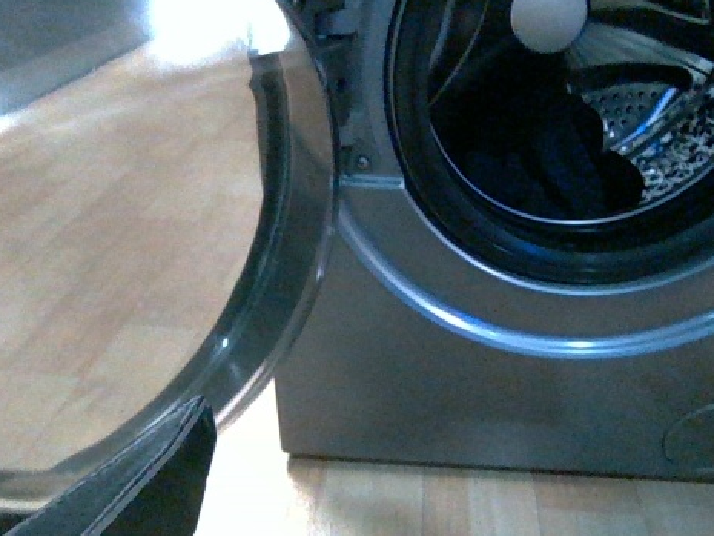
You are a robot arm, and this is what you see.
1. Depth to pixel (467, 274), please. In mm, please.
Its depth is about 602 millimetres.
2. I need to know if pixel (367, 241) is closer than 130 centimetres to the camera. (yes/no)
yes
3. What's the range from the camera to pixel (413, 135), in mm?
553 millimetres, roughly.
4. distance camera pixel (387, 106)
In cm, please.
The camera is 52.4 centimetres from pixel (387, 106).
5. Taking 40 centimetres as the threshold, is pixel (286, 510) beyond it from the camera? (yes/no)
yes
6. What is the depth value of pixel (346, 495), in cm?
74.2 centimetres, roughly.
